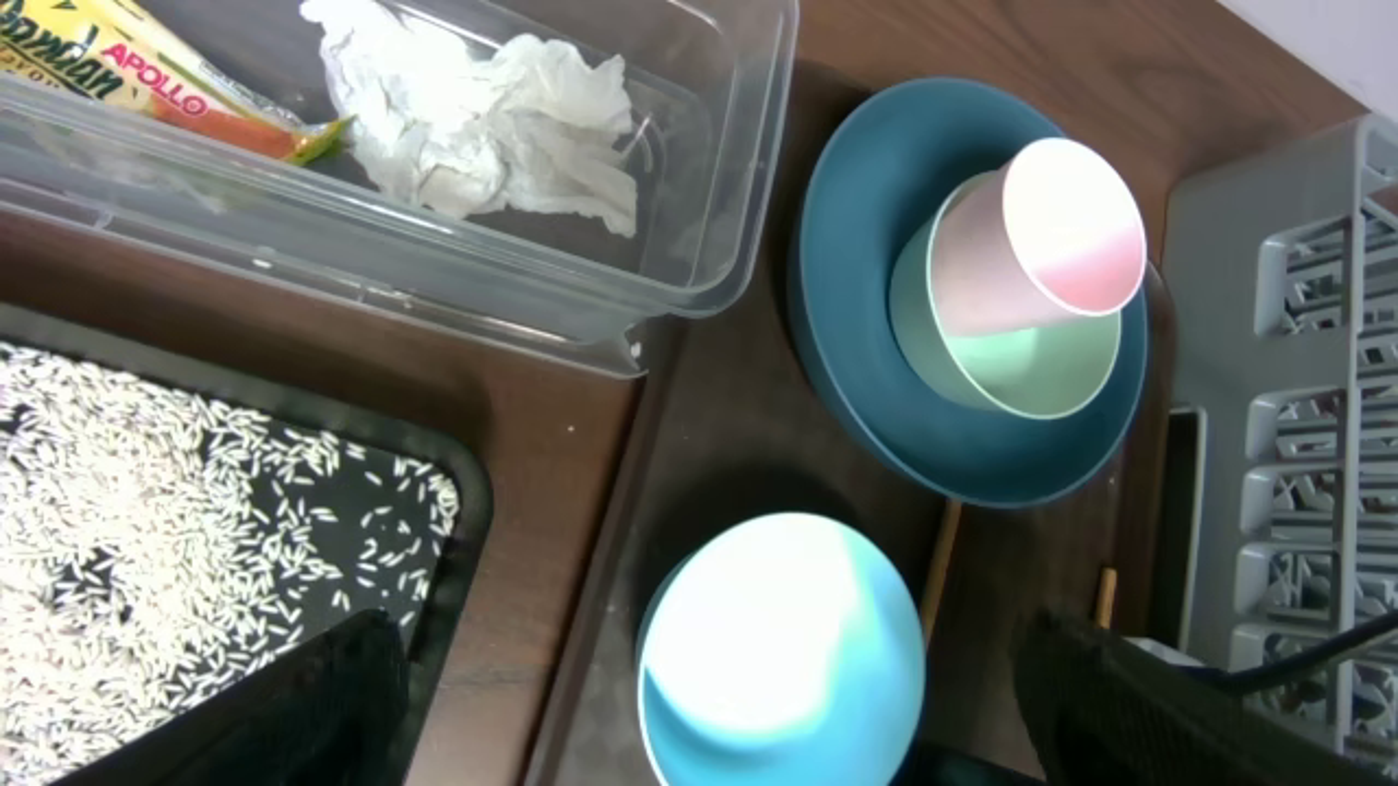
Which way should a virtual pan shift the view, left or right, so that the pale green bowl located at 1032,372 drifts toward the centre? right
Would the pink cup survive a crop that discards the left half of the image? yes
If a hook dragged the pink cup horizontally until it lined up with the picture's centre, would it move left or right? left
